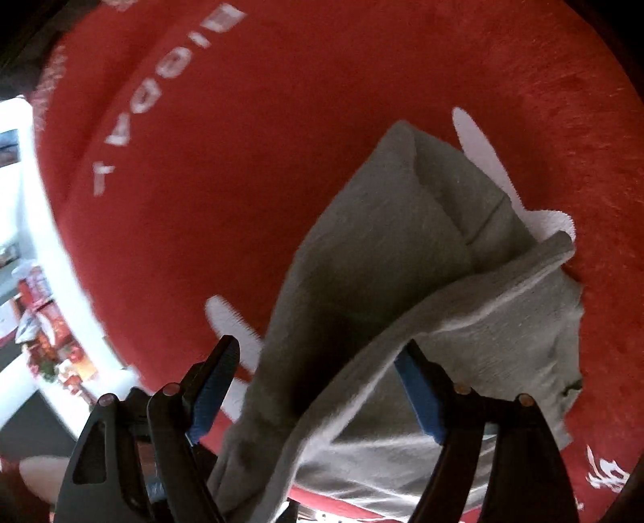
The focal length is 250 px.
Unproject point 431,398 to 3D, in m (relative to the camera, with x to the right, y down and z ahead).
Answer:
(0.040, 0.043, 0.072)

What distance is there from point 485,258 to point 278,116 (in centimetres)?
12.8

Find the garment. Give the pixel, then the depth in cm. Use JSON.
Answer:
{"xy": [382, 262], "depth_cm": 11.4}

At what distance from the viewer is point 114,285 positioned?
0.569 ft

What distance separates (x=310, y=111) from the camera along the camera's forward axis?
0.106 metres

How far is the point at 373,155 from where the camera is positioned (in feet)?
0.356

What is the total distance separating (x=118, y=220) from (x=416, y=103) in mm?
219

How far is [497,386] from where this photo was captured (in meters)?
0.109

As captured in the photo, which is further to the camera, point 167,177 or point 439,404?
point 167,177

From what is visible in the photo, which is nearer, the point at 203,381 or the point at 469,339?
the point at 203,381

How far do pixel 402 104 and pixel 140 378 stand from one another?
0.358 meters

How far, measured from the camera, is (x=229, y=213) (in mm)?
127

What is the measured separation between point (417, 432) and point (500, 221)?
122mm

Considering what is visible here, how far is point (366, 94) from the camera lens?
99 mm

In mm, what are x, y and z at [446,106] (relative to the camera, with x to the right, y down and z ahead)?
(67, -86, 93)

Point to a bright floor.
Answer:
(48, 241)

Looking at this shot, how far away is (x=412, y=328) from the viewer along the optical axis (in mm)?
101

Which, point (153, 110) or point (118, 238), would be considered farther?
point (118, 238)

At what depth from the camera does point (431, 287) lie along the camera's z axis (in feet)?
0.366
